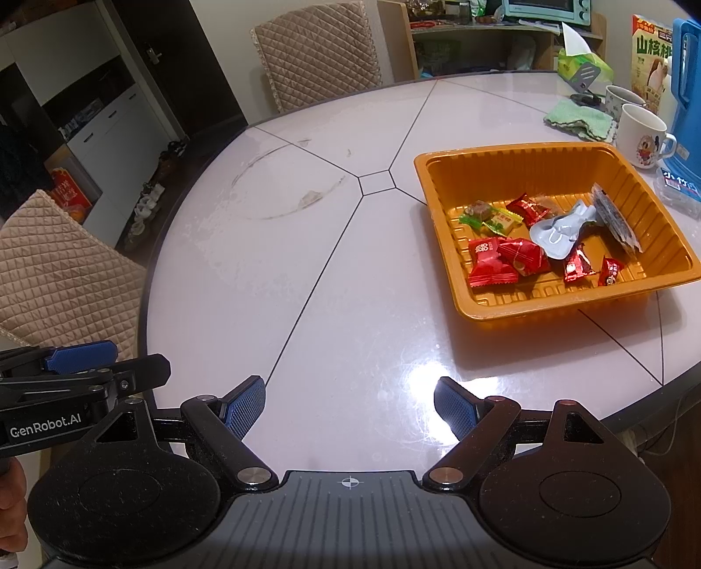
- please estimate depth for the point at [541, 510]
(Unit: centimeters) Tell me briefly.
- It's 4.2 centimeters away.
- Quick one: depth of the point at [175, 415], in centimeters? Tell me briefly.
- Looks like 8.2 centimeters.
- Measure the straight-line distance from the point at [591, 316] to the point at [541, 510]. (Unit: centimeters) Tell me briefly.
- Straight line: 29.5 centimeters.
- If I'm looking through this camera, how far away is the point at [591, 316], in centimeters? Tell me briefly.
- 25.6 centimeters from the camera.
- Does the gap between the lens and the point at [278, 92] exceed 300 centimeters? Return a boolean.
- false
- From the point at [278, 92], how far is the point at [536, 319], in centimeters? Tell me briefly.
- roughly 125.5 centimeters
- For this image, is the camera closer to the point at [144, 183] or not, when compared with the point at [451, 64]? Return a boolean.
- false
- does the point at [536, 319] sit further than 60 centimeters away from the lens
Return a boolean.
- false
